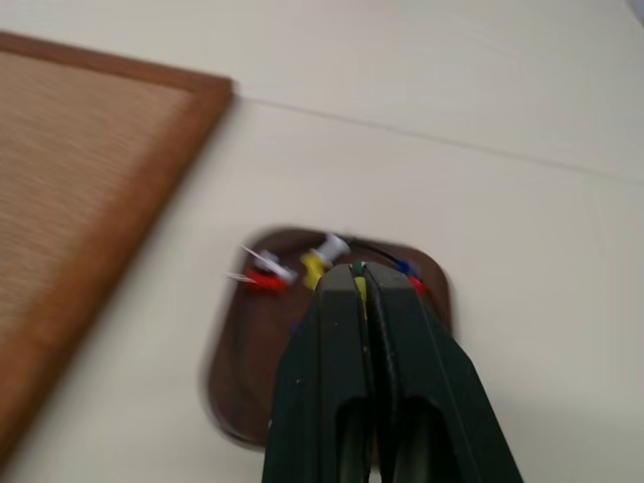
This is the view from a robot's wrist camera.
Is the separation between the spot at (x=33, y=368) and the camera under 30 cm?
Yes

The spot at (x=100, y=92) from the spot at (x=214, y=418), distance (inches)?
7.7 in

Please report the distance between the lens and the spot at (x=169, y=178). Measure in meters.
0.186 m

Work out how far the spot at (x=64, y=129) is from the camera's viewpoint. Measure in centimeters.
20.2 cm

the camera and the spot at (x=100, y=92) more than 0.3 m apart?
No

